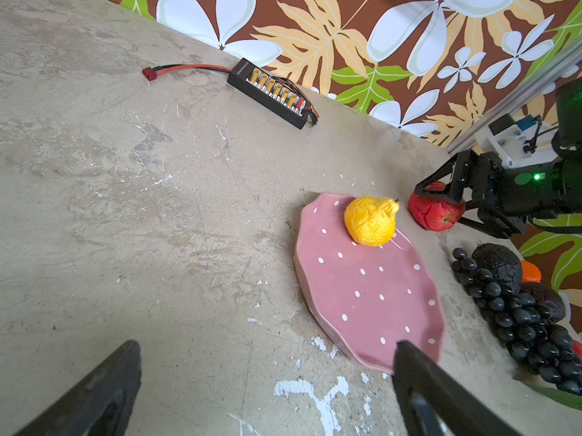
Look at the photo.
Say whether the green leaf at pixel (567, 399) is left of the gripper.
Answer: No
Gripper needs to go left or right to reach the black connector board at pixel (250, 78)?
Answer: Left
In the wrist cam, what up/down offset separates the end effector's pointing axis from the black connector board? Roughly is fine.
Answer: Up 3 inches
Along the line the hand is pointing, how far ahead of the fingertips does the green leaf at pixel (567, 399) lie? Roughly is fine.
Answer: 4 inches
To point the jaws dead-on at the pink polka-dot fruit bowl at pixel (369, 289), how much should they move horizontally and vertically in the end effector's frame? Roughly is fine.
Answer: Right 4 inches, down 4 inches
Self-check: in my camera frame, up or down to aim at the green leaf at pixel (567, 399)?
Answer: Down
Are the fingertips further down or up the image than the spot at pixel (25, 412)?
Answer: Up
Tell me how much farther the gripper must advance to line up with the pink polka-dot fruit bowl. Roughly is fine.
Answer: 6 inches
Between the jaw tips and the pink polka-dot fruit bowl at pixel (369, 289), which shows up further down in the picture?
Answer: The jaw tips
